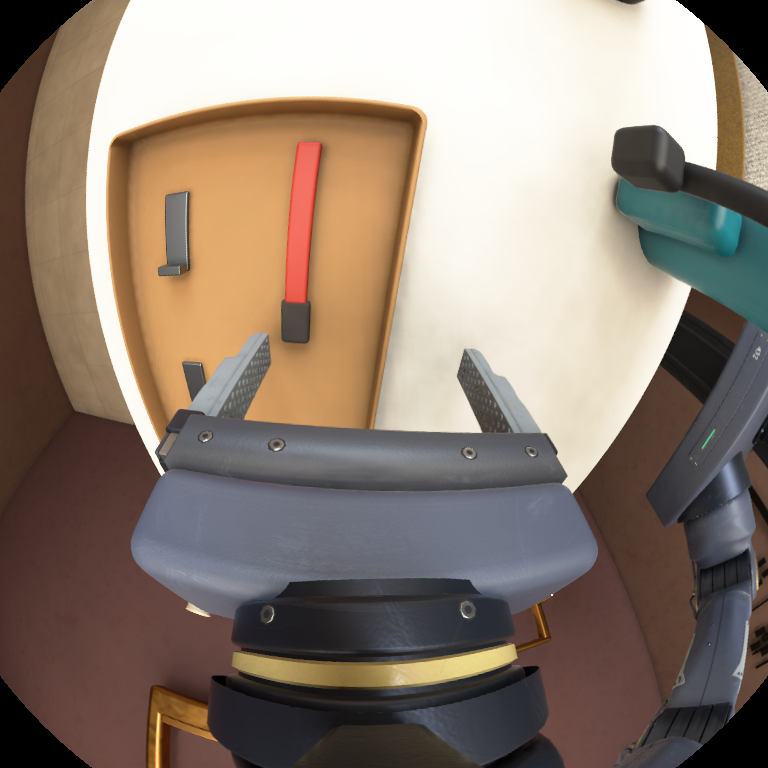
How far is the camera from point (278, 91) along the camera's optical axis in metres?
0.092

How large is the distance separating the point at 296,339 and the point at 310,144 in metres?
0.112

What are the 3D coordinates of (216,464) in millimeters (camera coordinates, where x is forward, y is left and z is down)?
(60, 40, 19)

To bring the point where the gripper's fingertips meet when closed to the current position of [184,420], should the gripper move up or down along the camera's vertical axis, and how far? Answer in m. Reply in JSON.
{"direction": "down", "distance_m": 0.029}

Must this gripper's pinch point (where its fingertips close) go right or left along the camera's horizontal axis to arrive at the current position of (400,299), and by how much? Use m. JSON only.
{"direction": "right", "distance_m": 0.020}

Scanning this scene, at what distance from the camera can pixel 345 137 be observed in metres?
0.111

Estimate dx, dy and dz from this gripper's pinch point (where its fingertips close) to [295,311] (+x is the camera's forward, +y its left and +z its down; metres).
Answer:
(-0.004, 0.041, -0.025)

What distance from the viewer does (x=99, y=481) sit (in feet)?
3.075

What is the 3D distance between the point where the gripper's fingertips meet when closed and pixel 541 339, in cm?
12.9

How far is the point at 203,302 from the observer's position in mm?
155

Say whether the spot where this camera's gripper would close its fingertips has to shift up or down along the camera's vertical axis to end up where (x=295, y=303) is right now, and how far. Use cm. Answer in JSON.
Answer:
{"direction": "up", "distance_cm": 2.9}

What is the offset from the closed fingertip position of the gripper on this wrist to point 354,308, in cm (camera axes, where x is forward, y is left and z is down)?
(0.4, 0.8, -2.8)

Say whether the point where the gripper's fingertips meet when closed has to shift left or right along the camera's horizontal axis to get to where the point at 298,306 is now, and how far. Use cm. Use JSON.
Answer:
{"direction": "left", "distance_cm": 3.9}

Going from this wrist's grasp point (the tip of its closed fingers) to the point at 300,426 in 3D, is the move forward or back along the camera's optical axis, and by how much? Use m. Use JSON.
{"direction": "back", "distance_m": 0.087}

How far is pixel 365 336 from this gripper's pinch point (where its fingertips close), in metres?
0.020

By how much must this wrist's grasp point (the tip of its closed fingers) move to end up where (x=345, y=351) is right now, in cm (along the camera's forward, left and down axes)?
(2.0, 1.5, -0.4)

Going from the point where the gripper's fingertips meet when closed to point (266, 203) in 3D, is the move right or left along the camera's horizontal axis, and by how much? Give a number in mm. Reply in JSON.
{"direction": "left", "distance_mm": 54}

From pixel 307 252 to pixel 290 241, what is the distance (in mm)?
11

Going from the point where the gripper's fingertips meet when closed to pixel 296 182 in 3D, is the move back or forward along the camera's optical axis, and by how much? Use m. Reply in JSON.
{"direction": "back", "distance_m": 0.044}
